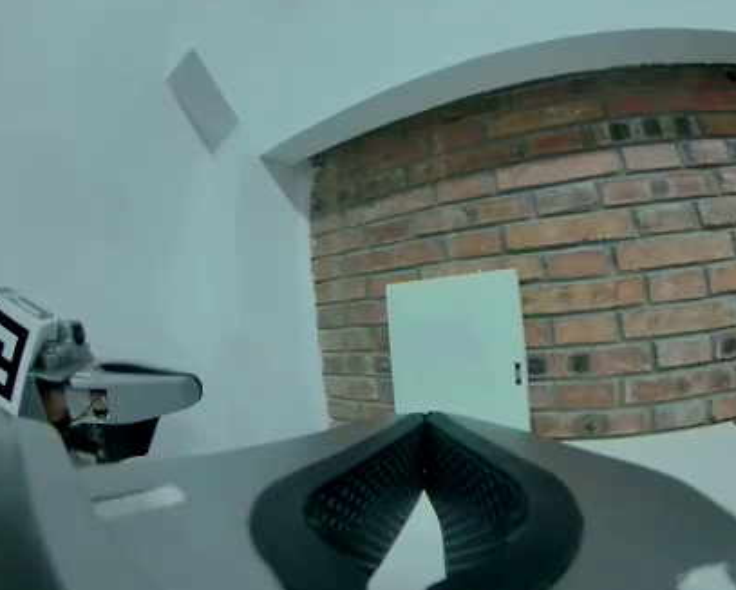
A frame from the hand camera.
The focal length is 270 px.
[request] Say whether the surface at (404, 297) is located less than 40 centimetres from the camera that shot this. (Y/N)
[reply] N
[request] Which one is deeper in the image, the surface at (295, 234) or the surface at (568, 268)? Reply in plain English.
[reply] It's the surface at (295, 234).
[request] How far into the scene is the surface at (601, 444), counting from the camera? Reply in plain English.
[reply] It's about 33.2 centimetres away.
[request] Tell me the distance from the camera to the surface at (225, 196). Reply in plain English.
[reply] It's 59.2 centimetres away.
